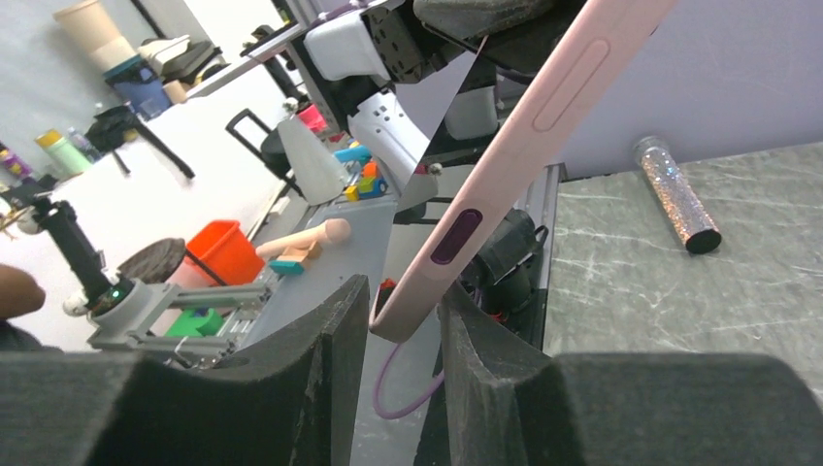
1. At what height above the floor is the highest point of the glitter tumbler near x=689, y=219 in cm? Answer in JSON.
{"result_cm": 3.9}
